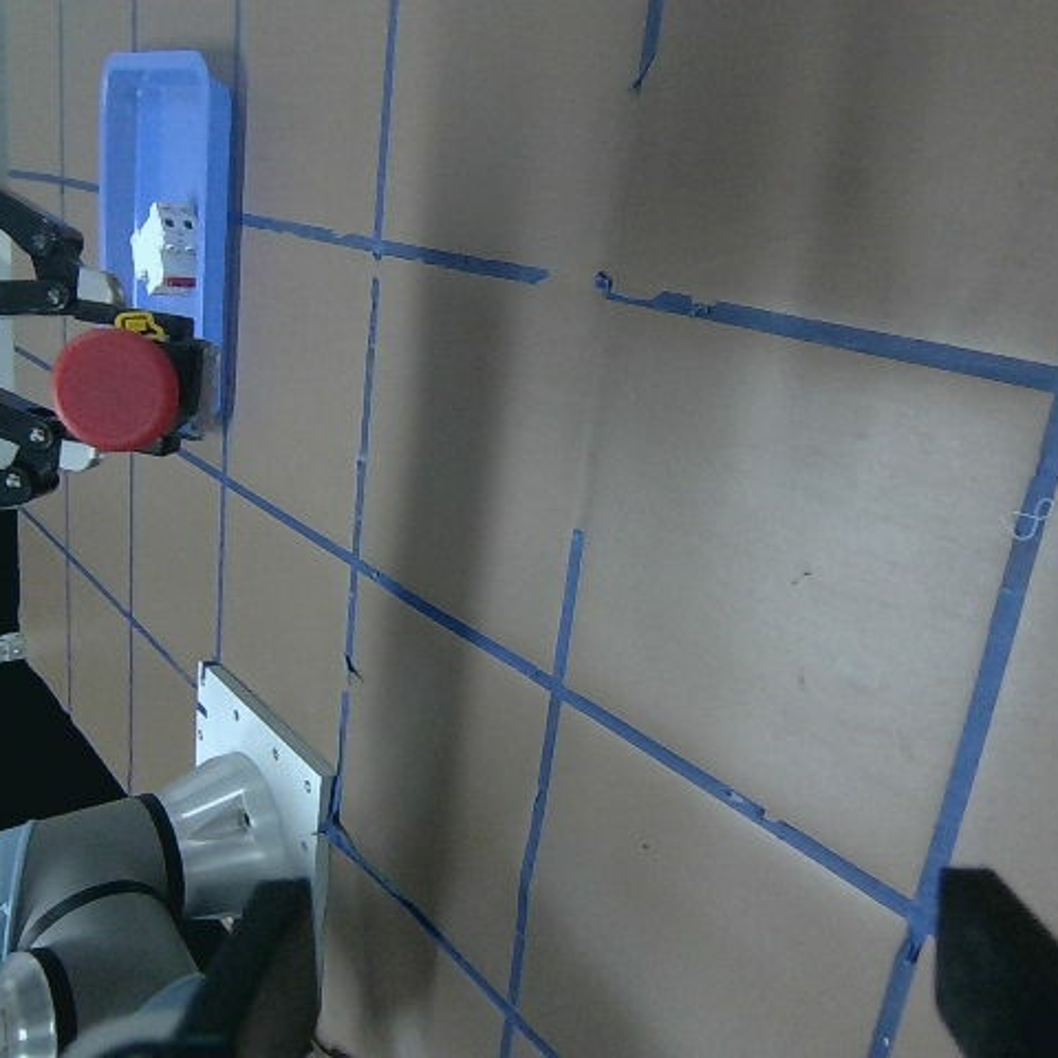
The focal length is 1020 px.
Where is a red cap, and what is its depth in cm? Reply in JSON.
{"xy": [111, 384], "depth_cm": 36.1}
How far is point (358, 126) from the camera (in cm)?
72.4
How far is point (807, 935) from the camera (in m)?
0.498
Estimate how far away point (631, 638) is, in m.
0.570
